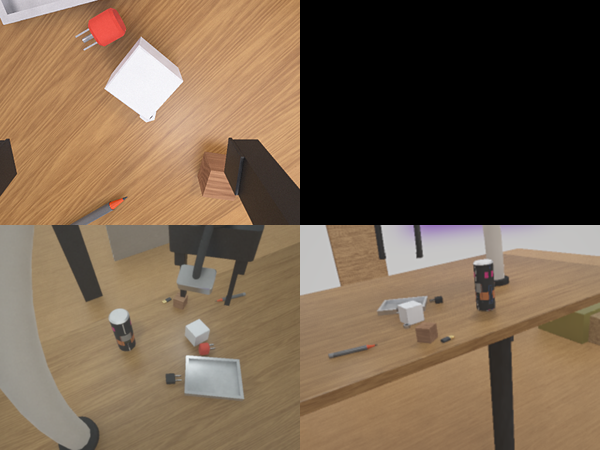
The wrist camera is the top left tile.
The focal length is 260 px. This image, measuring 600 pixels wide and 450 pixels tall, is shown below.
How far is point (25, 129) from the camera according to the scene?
29.8 cm

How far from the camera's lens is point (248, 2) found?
0.242 meters

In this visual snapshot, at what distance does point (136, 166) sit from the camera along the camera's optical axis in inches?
12.53

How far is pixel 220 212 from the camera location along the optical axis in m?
0.348

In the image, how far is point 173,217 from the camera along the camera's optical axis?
352mm

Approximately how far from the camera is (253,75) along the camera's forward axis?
0.889 feet

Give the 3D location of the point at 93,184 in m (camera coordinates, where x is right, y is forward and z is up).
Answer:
(-0.070, 0.330, -0.090)

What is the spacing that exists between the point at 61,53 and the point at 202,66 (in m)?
0.143

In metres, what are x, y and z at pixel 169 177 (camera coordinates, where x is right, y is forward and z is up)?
(0.024, 0.325, -0.080)

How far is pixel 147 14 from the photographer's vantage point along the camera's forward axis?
0.247 metres

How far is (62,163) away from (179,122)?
0.486ft

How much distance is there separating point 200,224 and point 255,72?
0.216m

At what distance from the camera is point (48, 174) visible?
32.4 cm

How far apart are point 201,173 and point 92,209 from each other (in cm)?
15.1

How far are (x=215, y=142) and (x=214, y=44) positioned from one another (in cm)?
11.1

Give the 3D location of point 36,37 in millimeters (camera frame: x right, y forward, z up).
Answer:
(-111, 256, 74)

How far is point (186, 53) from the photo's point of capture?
262 millimetres
